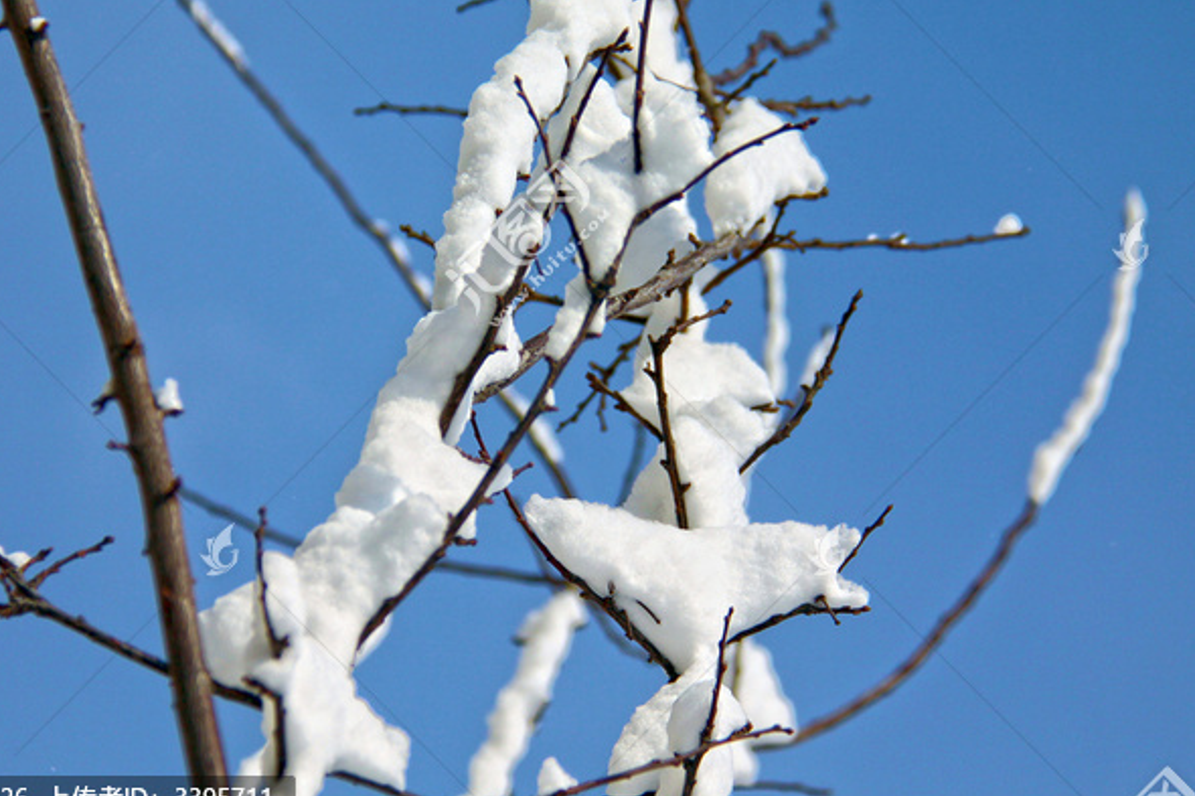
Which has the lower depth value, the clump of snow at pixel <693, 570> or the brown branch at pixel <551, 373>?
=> the brown branch
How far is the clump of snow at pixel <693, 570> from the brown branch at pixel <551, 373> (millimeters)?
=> 160 millimeters
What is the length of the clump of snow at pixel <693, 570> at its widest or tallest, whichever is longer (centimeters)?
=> 16.3 centimeters
